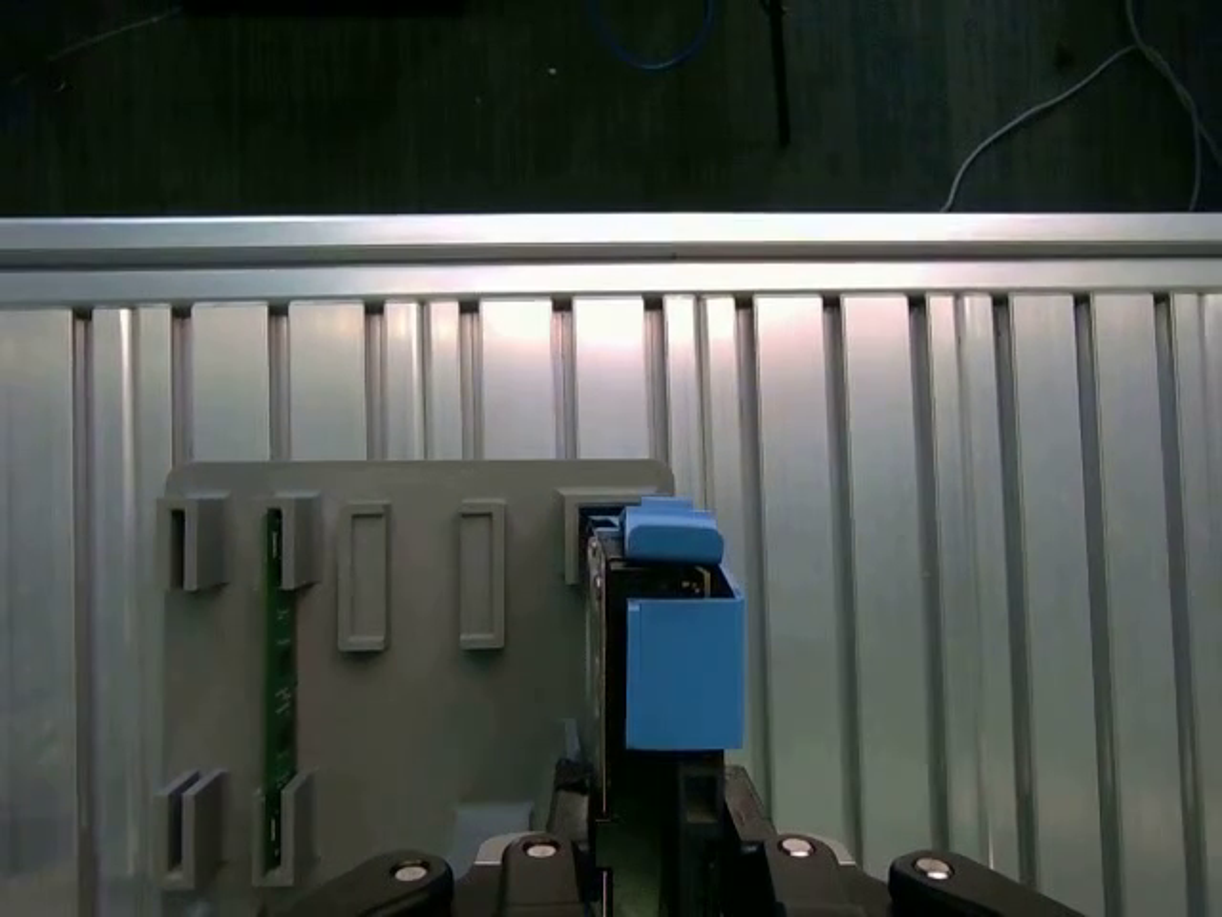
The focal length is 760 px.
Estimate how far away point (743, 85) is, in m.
1.17
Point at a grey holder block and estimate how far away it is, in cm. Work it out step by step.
Pixel: (188, 810)
Edge pixels: (157, 830), (222, 830)
Size in pixels = 222 − 157 = 65 px
Actual size ≈ 2.3 cm
Distance = focal length × actual size / size in pixels = 760 × 2.3 / 65 = 26.9 cm
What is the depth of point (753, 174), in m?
1.16
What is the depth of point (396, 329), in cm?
31.6
